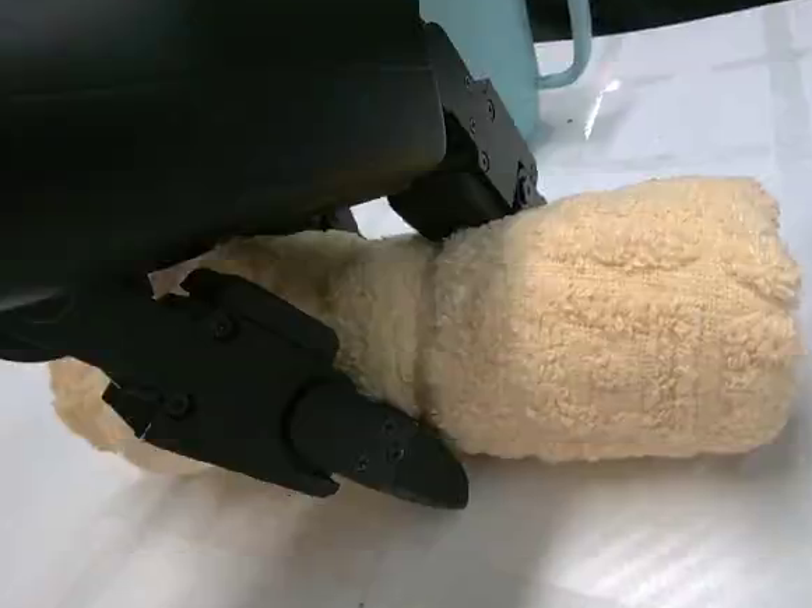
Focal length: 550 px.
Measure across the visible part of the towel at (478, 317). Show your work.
True size ~ 5.3 cm
Opposite edges: (472, 229), (488, 454)
Size in pixels = sqrt((488 - 472)**2 + (454 - 229)**2) = 226 px
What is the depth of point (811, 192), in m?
0.181
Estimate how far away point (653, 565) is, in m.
0.115
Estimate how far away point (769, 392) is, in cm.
10.5
